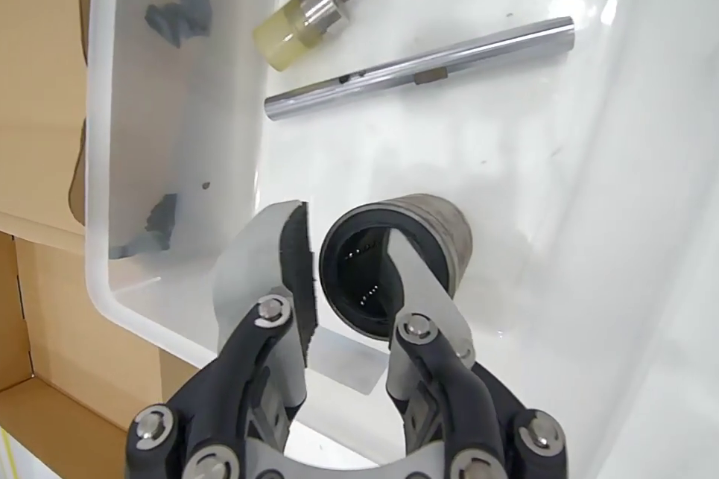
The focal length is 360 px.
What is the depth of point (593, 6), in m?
0.142
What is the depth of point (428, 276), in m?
0.108
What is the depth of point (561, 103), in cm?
15.3
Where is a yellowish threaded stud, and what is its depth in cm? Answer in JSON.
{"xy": [307, 21], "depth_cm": 18.4}
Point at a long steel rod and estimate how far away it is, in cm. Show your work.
Pixel: (420, 69)
Endpoints: (264, 104), (574, 32)
Size in the image = √((574 - 264)² + (104 - 32)²) = 318 px
Physical size ≈ 15.1 cm
Depth = focal length × physical size / size in the image = 360 × 15.1 / 318 = 17.1 cm
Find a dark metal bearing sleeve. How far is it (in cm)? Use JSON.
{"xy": [428, 234], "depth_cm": 12.4}
